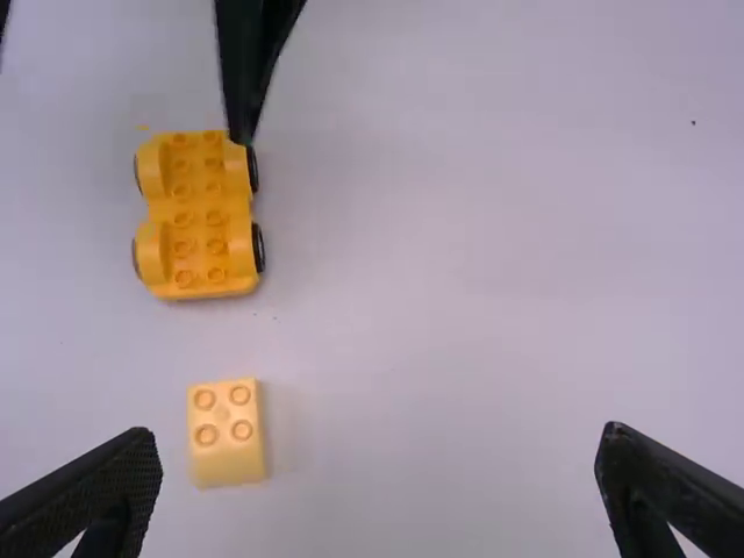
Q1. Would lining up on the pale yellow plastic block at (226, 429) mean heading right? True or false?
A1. false

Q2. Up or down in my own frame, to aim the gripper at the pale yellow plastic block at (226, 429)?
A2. down

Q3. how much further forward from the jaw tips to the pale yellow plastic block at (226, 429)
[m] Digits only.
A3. 0.086

